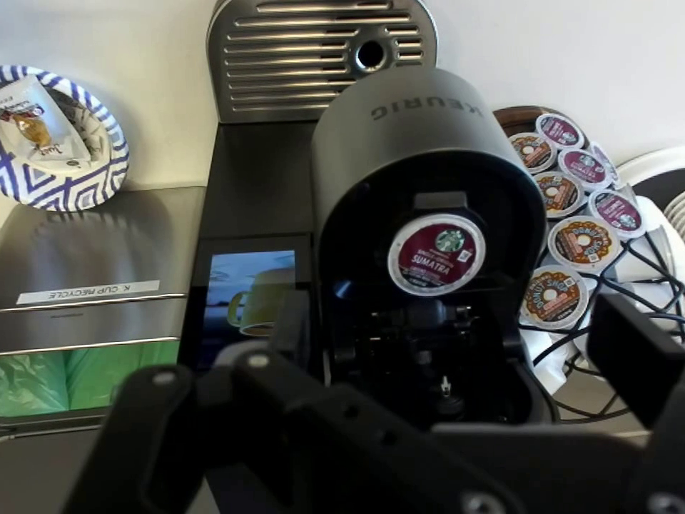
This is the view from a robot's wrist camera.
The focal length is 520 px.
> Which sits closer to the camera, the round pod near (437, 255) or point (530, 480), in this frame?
point (530, 480)
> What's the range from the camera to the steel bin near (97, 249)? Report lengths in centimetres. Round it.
50
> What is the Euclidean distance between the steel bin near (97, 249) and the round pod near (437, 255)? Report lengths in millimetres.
372
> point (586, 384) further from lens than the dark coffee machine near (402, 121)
Yes
